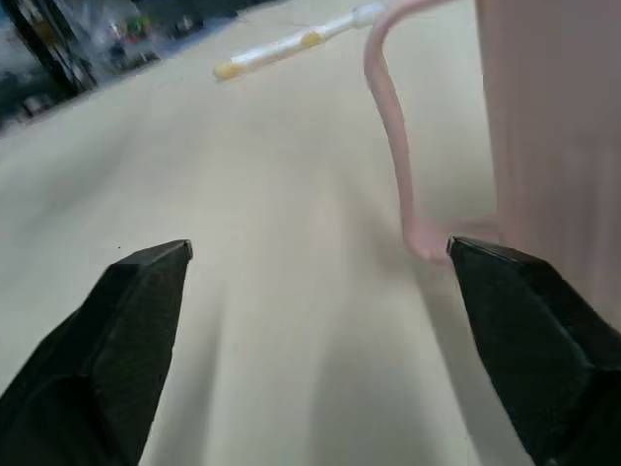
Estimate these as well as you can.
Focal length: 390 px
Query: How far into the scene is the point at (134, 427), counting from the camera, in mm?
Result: Approx. 68 mm.
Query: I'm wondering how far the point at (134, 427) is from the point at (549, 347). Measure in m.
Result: Approx. 0.072 m.
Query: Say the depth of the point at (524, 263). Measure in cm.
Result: Approx. 7.5 cm.
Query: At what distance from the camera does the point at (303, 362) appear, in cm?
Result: Approx. 13.1 cm.
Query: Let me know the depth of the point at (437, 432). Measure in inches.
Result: Approx. 4.0 in.
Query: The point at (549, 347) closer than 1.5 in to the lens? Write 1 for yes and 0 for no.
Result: 0
